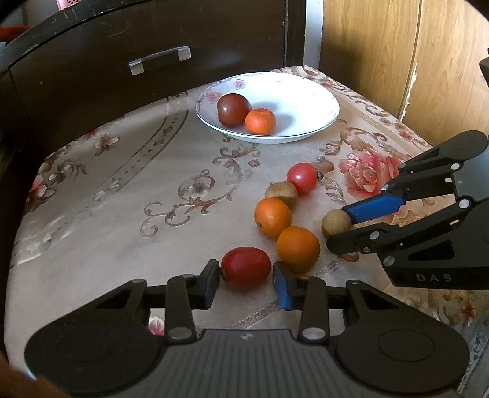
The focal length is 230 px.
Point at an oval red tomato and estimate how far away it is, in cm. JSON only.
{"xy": [246, 268], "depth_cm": 14.3}
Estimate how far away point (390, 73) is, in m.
0.552
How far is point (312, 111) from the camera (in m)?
0.281
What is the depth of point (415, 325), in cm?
5.1
